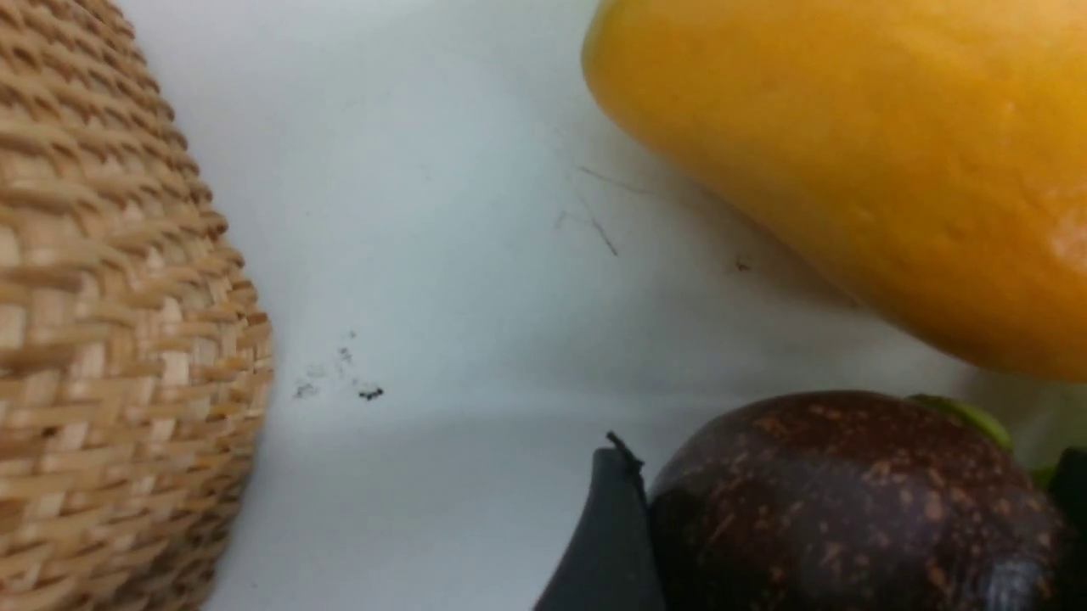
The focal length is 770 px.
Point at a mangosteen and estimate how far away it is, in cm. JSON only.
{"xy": [849, 499], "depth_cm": 8.7}
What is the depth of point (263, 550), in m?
0.14
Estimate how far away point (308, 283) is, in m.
0.15
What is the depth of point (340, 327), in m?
0.15
